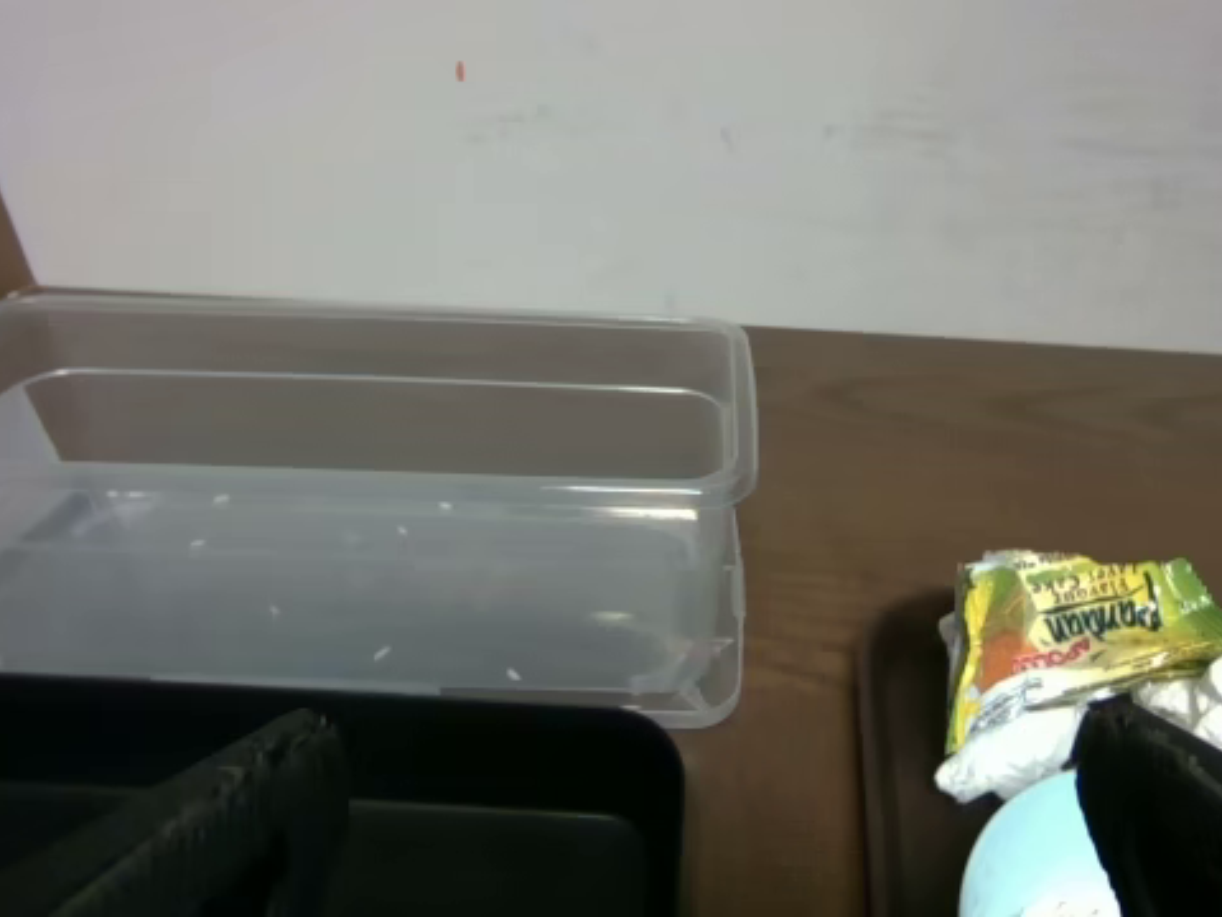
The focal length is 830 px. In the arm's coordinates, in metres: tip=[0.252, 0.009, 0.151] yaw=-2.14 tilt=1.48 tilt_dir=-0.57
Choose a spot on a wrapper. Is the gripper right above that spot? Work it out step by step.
Wrapper: at (1070, 632)
Going straight down, the gripper lands: below the image
Offset right in the image ≈ 0.133 m
Offset up in the image ≈ 0.147 m
Image right, in the arm's axes = (cos(yaw), sin(yaw)) = (cos(-2.14), sin(-2.14)) = (-0.539, -0.842)
Image up, in the arm's axes = (-sin(yaw), cos(yaw)) = (0.842, -0.539)
Move = offset right * image right + offset up * image up = 0.133 * (-0.539, -0.842) + 0.147 * (0.842, -0.539) = (0.052, -0.191) m
Goal = tip + move = (0.252, 0.009) + (0.052, -0.191) = (0.304, -0.182) m
Length of the move = sqrt(0.052^2 + (-0.191)^2) = 0.198 m
Lined up (within 0.02 m)? 0.198 >= 0.02, so no
